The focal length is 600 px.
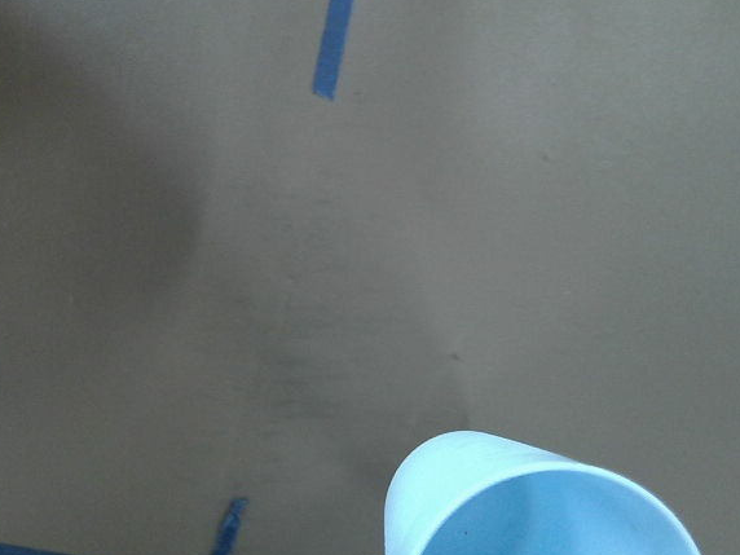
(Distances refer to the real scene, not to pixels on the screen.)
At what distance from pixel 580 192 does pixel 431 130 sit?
0.228 ft

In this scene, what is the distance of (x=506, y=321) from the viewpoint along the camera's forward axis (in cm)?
25.5

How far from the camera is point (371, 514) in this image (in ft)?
0.807

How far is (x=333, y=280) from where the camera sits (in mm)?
248

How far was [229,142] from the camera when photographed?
0.245 m

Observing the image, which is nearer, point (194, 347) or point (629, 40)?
point (194, 347)

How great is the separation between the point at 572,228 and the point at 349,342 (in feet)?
0.350

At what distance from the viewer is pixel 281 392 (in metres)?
0.244

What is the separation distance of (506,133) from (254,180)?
0.108 metres

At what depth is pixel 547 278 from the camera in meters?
0.258

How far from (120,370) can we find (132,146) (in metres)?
0.090

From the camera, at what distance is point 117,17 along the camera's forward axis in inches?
9.49

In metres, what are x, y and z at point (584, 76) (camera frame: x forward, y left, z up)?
(0.262, -0.092, 0.087)

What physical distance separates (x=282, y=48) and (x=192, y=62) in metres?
0.037

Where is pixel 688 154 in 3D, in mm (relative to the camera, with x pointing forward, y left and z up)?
(266, -139, 54)

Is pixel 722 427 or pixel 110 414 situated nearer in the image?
pixel 110 414

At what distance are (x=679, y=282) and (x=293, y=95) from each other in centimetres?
18.4

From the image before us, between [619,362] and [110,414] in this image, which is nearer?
[110,414]

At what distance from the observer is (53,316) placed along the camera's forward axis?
23.5 centimetres

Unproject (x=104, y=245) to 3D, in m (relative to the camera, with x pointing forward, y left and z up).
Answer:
(0.238, 0.106, 0.013)

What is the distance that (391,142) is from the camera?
252 mm
